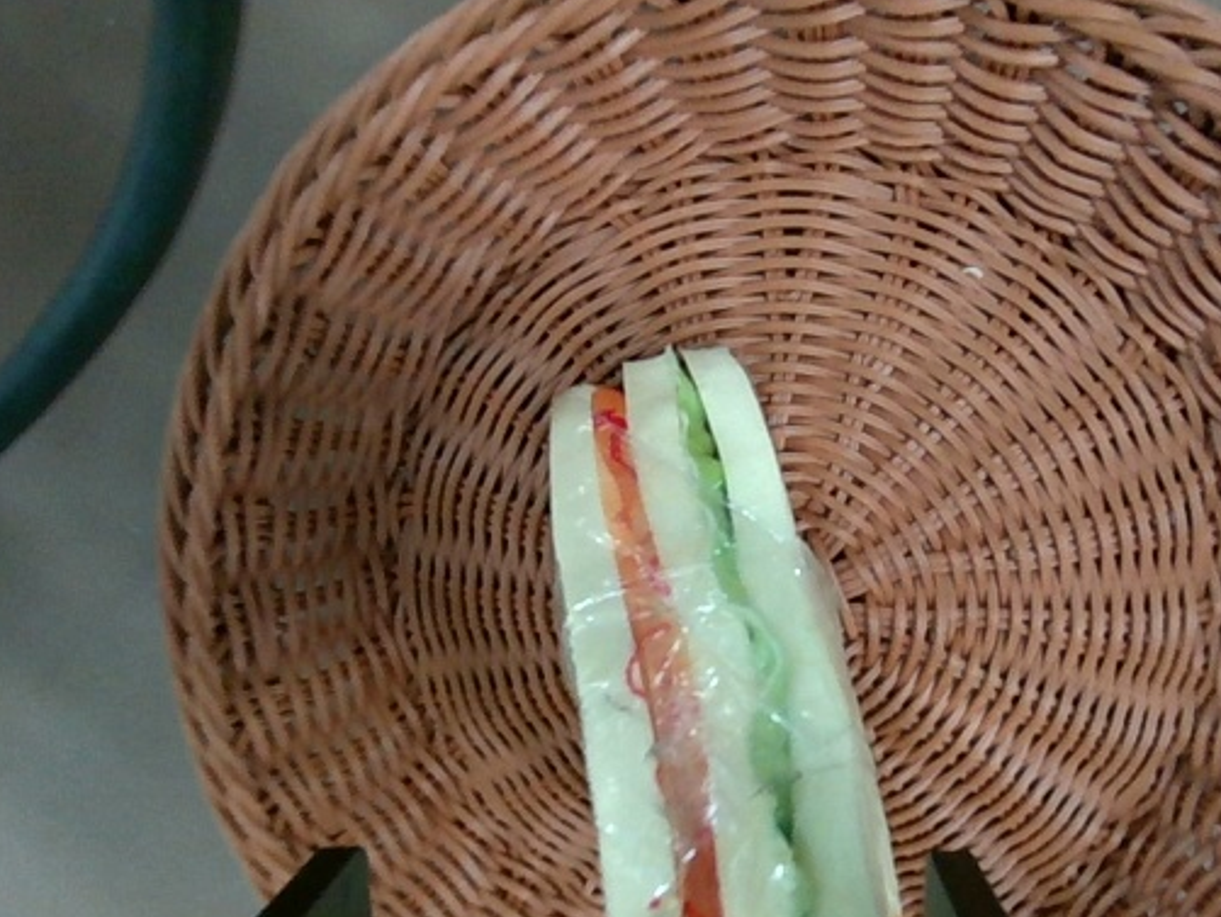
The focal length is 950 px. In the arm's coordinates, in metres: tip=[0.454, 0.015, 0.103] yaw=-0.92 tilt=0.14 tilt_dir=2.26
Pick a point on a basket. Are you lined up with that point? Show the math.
Basket: pixel (1107, 499)
Going straight down, the gripper lands at: (654, 864)
Error right in the image ≈ 0.095 m
Error up in the image ≈ 0.055 m
Image right, in the arm's axes = (cos(yaw), sin(yaw)) = (cos(-0.92), sin(-0.92)) = (0.606, -0.796)
Image up, in the arm's axes = (-sin(yaw), cos(yaw)) = (0.796, 0.606)
Move = error right × image right + error up × image up = 0.095 × (0.606, -0.796) + 0.055 × (0.796, 0.606) = (0.101, -0.042) m
Goal = tip + move = (0.454, 0.015) + (0.101, -0.042) = (0.555, -0.027) m
Distance to move = √(0.101² + (-0.042)²) = 0.109 m
Lined up (within 0.02 m)? 0.109 ≥ 0.02, so no
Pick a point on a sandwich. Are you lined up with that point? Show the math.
Sandwich: pixel (706, 745)
Going straight down, the gripper lands at: (654, 864)
Error right in the image ≈ 0.009 m
Error up in the image ≈ 0.020 m
Image right, in the arm's axes = (cos(yaw), sin(yaw)) = (cos(-0.92), sin(-0.92)) = (0.606, -0.796)
Image up, in the arm's axes = (-sin(yaw), cos(yaw)) = (0.796, 0.606)
Move = error right × image right + error up × image up = 0.009 × (0.606, -0.796) + 0.020 × (0.796, 0.606) = (0.021, 0.005) m
Goal = tip + move = (0.454, 0.015) + (0.021, 0.005) = (0.475, 0.020) m
Distance to move = √(0.021² + 0.005²) = 0.022 m
Lined up (within 0.02 m)? 0.022 ≥ 0.02, so no
